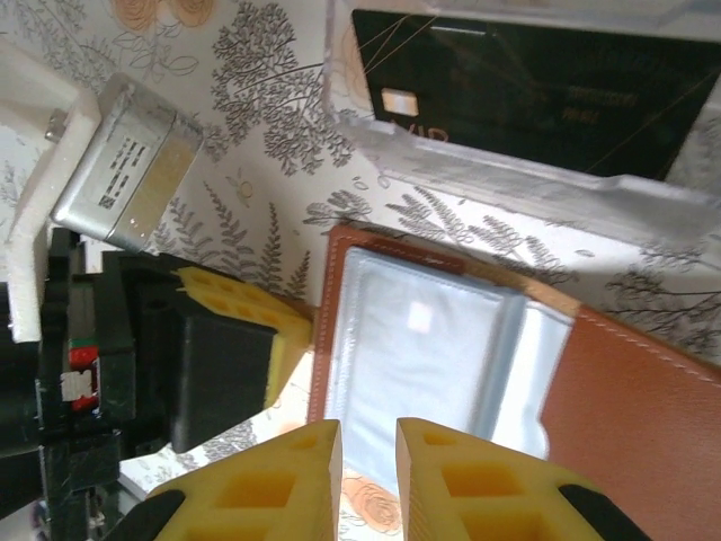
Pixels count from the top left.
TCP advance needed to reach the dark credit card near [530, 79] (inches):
1.7
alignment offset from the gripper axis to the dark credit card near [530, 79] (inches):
right: 1.5, up: 2.7
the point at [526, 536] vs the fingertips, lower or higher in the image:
lower
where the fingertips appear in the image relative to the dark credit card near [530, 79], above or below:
below
